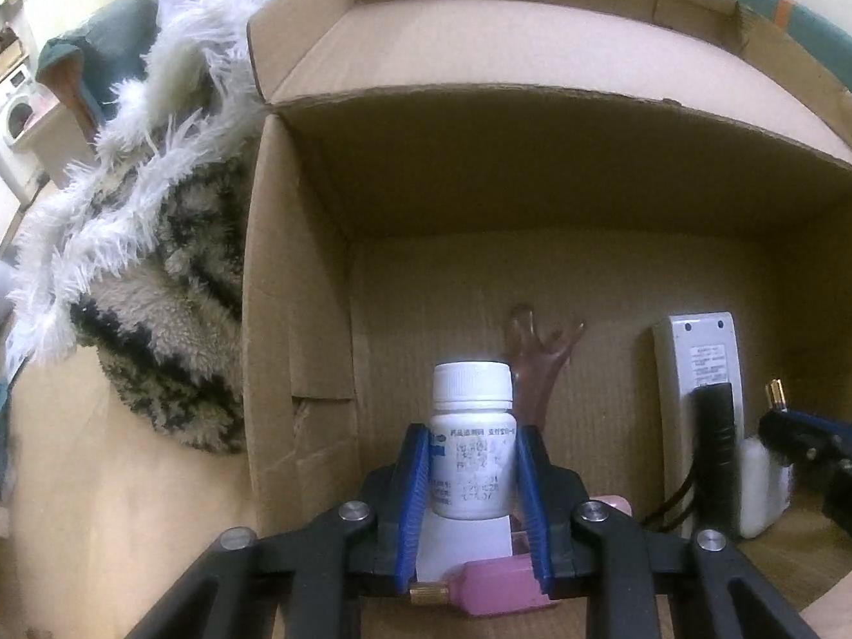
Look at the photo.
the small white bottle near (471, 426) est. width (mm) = 24
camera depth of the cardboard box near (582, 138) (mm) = 121
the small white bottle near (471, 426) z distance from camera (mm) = 110
